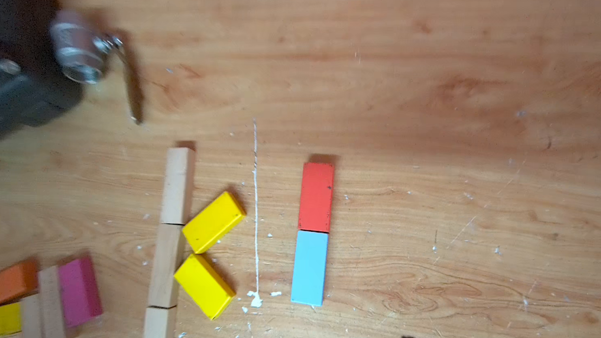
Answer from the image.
(1) With the gripper opened to 4.8 cm, will the red block seen at (318, 171) fit between the fingers? True or false?
Solution: true
(2) How wide must the gripper open to fit around the blue block seen at (313, 240)?
Solution: 2.8 cm
(3) Give me the depth of the purple block seen at (80, 298).
Solution: 28.7 cm
(4) Length of the purple block seen at (80, 298)?
Solution: 6.2 cm
